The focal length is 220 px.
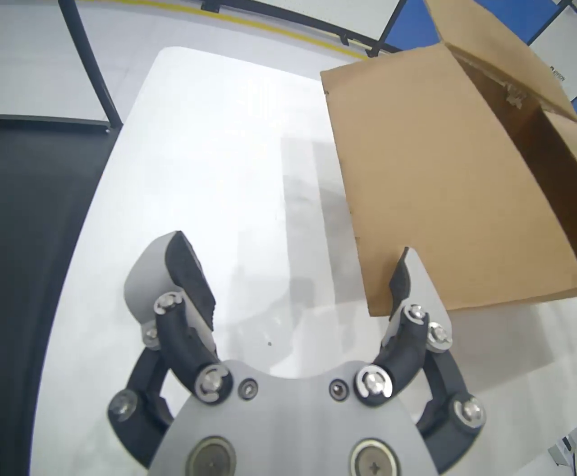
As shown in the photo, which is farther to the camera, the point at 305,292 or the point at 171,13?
the point at 171,13

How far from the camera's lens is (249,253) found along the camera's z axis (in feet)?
0.72

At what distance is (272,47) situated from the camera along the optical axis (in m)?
1.61

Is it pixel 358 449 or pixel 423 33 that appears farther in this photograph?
pixel 423 33

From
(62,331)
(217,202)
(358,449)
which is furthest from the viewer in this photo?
(217,202)

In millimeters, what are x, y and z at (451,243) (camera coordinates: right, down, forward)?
(94, 3, 126)

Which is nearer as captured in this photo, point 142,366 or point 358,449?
point 358,449

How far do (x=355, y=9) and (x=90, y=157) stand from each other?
230.0 cm

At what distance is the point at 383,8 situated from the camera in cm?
163.1

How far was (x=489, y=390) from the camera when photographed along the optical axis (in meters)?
0.23

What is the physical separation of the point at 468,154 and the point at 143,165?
0.977ft

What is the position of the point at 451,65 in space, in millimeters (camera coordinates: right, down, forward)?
(137, -151, 173)

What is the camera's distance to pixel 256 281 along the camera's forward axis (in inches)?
8.32

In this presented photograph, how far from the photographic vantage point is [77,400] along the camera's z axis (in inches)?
5.50

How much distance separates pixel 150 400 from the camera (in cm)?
6.7

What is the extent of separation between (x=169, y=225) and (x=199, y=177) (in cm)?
6.6

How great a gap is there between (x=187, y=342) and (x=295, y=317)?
0.15 meters

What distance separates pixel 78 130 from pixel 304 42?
6.587 ft

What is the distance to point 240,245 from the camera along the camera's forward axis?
222 mm

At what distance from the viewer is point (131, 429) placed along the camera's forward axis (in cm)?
5.6

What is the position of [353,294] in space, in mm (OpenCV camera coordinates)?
(65, 61, 233)

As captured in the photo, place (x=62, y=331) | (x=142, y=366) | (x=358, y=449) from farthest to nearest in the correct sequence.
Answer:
(x=62, y=331) → (x=142, y=366) → (x=358, y=449)

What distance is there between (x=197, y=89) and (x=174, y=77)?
0.124 feet
